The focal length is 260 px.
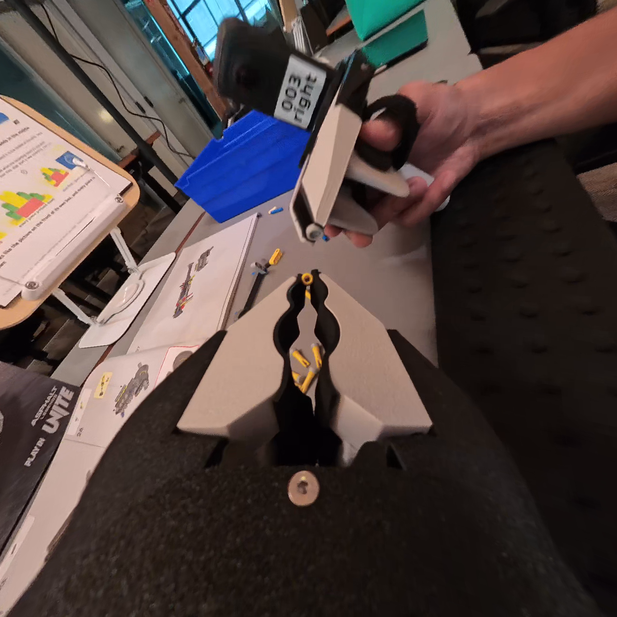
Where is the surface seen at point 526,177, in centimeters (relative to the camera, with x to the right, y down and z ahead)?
(17.1, -10.3, 20.3)

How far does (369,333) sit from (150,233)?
4.231m

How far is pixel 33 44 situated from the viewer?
3.103m

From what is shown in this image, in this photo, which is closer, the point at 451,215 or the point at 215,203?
the point at 451,215

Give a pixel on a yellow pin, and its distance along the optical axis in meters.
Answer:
(306, 279), 0.132 meters

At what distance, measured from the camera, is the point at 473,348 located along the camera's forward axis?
15.0 centimetres

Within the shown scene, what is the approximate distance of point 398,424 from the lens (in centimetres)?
6.5

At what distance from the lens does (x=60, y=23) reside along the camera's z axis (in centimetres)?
335.5

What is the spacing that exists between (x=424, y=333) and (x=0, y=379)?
0.477 metres

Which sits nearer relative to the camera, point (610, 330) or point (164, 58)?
point (610, 330)

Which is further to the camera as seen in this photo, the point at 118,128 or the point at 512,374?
the point at 118,128

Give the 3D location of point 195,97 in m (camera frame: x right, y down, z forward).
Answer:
(-2.174, -4.055, 4.983)

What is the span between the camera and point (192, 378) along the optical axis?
77 millimetres

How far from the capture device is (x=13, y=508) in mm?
287

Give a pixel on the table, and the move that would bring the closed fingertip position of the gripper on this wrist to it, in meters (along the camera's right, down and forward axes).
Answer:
(384, 277), offset (0.070, -0.015, 0.088)

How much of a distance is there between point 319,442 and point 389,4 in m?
1.331

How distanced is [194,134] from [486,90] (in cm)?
618.1

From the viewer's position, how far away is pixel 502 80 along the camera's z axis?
20.3cm

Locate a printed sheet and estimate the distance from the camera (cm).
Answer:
(50, 187), 40.5 cm

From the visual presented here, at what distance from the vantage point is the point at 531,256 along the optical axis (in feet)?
0.539
